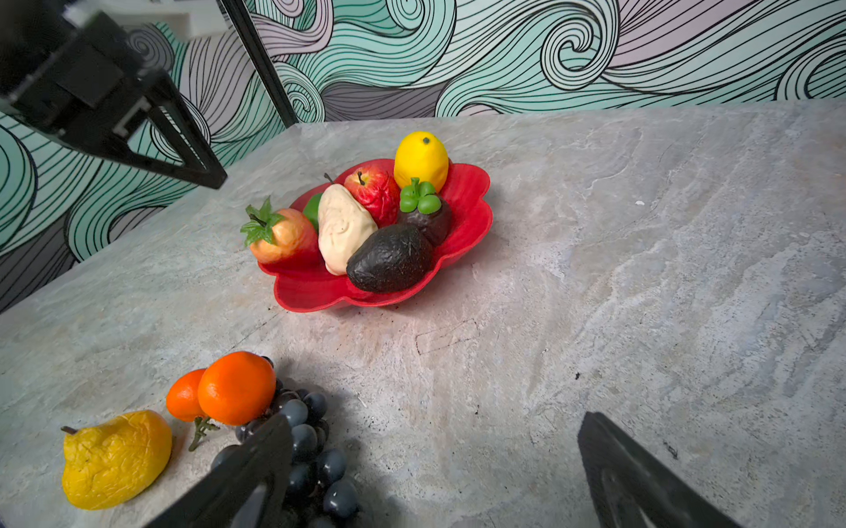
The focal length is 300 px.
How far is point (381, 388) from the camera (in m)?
0.24
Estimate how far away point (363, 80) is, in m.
0.68
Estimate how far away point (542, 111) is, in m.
0.56
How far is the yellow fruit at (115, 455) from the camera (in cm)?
19.7
